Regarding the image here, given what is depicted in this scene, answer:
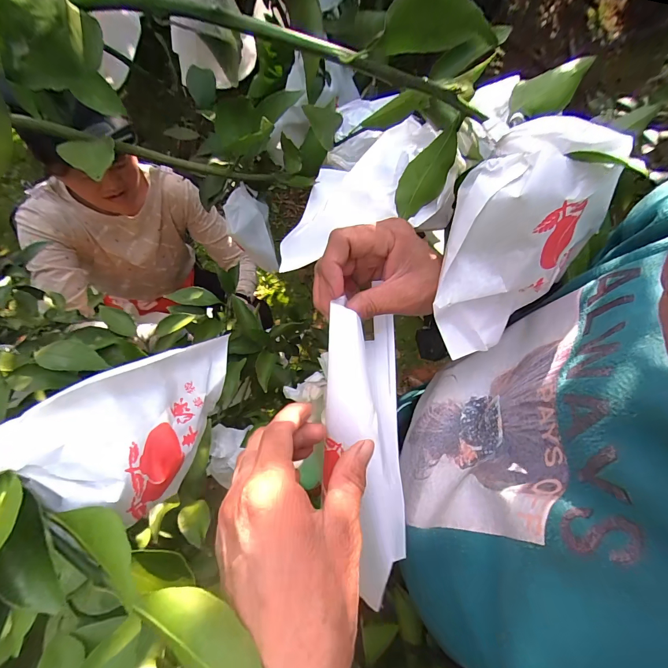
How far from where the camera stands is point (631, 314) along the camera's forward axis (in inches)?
7.02

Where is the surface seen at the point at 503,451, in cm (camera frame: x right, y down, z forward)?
(11.2, 7.7, 23.1)

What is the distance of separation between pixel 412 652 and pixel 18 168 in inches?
35.53

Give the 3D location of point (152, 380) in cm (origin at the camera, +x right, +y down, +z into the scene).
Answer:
(-11.4, 2.9, 22.0)

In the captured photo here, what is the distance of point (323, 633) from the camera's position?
5.27 inches

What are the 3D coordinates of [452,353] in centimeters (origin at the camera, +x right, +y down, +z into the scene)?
(8.8, 1.4, 26.1)

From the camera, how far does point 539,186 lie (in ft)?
0.636

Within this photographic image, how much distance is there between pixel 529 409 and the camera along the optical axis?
215 mm

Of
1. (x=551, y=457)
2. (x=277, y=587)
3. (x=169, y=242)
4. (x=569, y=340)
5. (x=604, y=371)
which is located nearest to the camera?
(x=277, y=587)

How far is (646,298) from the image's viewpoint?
17.8 cm

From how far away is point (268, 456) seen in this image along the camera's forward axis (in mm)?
179

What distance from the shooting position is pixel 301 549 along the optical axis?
0.151m

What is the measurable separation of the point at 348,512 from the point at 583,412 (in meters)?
0.123

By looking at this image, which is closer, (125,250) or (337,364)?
(337,364)

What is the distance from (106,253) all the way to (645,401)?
3.144 feet

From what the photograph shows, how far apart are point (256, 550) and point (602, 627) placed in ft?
0.457

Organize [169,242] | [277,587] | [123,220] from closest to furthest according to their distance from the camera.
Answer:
1. [277,587]
2. [123,220]
3. [169,242]

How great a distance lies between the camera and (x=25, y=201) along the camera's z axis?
67.1cm

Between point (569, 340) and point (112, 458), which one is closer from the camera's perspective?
point (112, 458)

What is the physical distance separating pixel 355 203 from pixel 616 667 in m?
0.278

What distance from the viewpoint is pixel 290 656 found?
0.132 metres

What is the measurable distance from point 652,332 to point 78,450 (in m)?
0.273

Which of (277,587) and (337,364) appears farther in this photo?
(337,364)
